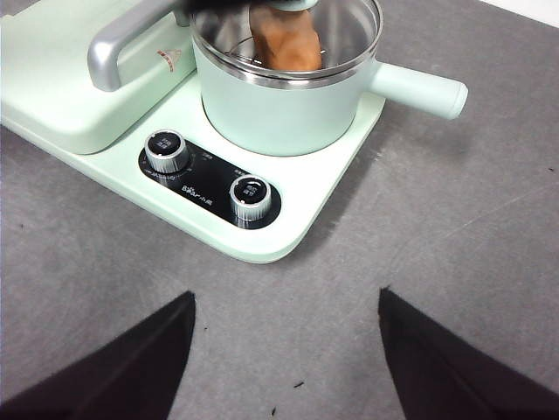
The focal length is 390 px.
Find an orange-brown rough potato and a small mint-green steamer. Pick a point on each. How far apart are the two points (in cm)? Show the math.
Orange-brown rough potato: at (286, 37), depth ≈ 32.3 cm
Small mint-green steamer: at (272, 113), depth ≈ 31.1 cm
Difference across the image ≈ 6.5 cm
Depth difference = 32.3 - 31.1 = 1.2 cm
Distance = √(difference across the image² + depth difference²) = √(6.5² + 1.2²) = 6.6 cm
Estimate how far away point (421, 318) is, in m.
0.10
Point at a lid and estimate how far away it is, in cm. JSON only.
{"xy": [348, 25], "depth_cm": 35.7}
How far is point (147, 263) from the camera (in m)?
0.35
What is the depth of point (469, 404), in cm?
7.2
